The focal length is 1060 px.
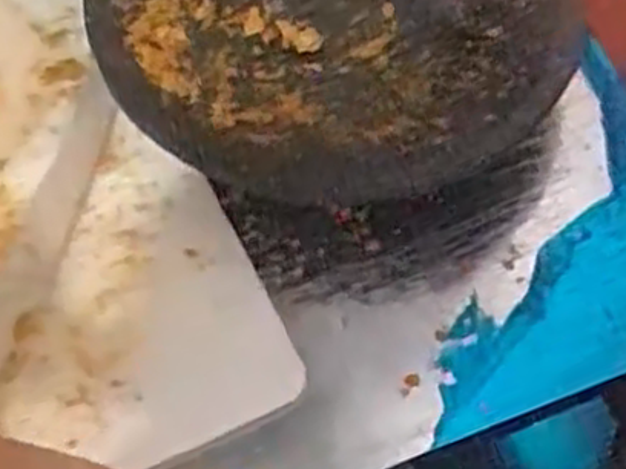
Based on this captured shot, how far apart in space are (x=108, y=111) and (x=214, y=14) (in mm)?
101

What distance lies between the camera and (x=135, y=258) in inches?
27.42

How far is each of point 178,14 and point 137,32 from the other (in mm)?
41

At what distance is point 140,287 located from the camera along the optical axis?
2.237ft

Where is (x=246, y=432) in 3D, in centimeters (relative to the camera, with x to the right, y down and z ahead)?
(-3.9, 11.7, 63.8)

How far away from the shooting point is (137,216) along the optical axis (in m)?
0.708

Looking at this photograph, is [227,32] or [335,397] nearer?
[335,397]

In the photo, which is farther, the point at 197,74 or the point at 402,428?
the point at 197,74

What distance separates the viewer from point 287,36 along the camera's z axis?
2.426 ft

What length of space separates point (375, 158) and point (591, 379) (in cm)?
19.6

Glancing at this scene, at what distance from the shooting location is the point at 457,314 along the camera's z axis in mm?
685

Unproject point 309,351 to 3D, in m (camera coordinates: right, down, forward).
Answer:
(-0.002, 0.073, 0.671)

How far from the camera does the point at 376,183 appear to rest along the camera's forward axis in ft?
2.315

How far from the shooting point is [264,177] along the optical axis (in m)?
0.702

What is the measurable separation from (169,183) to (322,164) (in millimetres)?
104

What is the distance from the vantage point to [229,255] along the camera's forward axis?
681 mm

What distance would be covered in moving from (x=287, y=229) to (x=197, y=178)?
6.9cm

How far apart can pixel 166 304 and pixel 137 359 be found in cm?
3.9

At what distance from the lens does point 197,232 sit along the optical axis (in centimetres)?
69.5

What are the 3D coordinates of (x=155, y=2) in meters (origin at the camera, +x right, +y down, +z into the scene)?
(-0.107, -0.158, 0.718)
